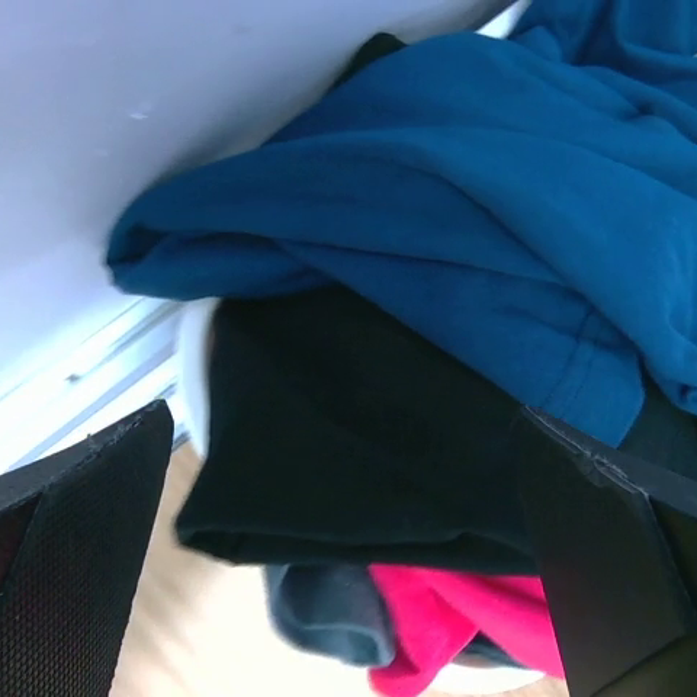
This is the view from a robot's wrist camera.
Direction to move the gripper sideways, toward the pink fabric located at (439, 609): right.
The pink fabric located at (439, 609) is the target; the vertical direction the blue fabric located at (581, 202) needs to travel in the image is down.
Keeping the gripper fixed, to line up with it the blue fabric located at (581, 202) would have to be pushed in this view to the left.
